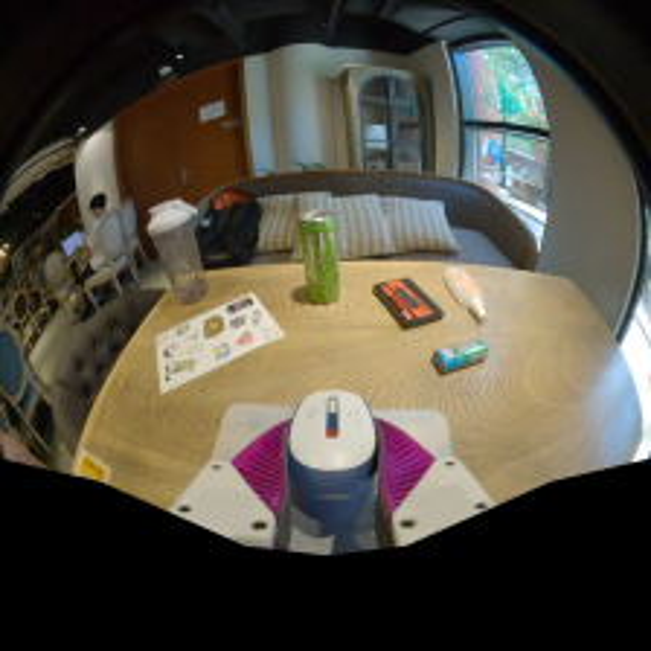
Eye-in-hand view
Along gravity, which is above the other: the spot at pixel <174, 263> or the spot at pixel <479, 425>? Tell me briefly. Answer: The spot at pixel <174, 263> is higher.
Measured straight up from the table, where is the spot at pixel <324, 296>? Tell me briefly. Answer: Its height is 15 mm.
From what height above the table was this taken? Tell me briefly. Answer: The camera is at 261 mm.
